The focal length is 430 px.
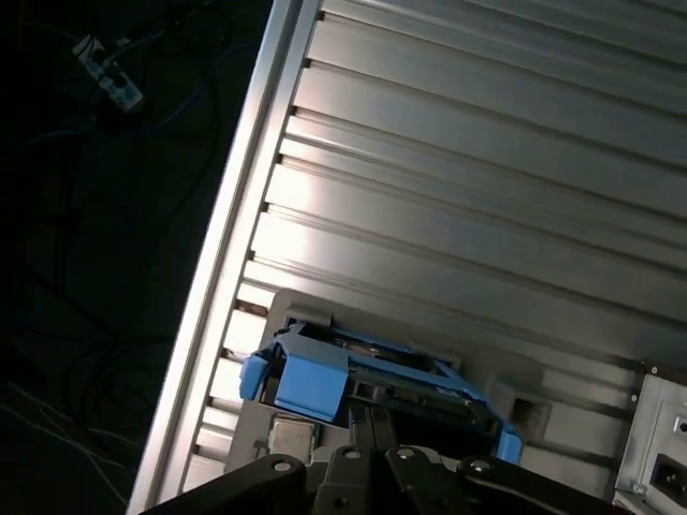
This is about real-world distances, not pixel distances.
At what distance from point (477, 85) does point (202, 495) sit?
34.0cm

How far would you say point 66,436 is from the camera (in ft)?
3.795

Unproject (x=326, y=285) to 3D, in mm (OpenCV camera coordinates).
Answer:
(-13, 18, 334)

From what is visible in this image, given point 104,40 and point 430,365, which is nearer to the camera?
point 430,365

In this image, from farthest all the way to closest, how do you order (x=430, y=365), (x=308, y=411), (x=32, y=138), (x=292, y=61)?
(x=32, y=138) > (x=292, y=61) > (x=430, y=365) > (x=308, y=411)

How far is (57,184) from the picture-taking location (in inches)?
44.52

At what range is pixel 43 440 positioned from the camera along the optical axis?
3.798 ft

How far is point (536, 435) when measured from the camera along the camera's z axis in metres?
0.289

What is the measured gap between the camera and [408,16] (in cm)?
33.6

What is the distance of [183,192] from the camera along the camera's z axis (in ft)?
3.748

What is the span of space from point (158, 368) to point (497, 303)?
3.461ft

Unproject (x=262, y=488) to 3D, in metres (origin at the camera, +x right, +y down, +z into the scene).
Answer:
(-0.018, 0.051, 0.096)

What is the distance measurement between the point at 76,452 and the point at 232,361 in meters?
1.137

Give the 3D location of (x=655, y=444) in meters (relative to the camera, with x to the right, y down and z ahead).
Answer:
(0.231, 0.135, 0.312)

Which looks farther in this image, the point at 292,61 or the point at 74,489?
the point at 74,489

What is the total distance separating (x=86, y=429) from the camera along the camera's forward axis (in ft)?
3.788

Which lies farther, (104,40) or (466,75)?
(104,40)

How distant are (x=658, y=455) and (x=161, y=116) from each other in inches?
48.47

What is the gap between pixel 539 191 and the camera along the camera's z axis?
335 mm

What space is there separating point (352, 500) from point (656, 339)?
13.70 inches

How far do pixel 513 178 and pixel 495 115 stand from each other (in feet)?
0.172

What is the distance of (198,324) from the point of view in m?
0.333

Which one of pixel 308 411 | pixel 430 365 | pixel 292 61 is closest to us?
pixel 308 411
